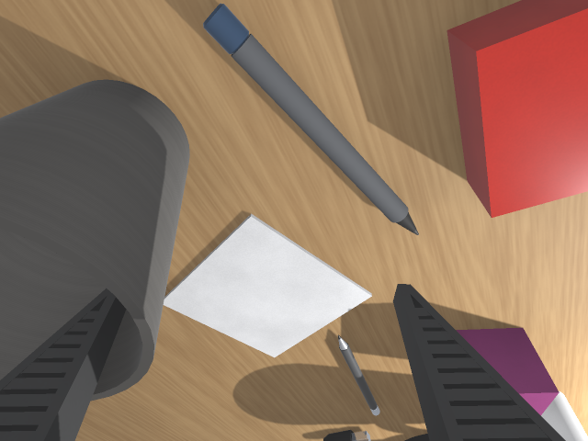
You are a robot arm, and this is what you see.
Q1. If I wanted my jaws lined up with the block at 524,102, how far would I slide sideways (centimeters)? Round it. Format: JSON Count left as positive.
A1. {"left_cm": -9}

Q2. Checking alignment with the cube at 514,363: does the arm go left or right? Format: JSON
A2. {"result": "right"}

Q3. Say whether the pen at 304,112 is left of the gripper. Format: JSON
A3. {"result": false}

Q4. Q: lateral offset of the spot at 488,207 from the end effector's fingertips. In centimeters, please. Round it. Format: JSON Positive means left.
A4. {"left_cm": -10}

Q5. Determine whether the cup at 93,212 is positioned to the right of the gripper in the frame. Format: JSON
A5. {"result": false}

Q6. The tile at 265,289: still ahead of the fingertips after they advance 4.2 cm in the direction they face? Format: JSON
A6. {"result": true}

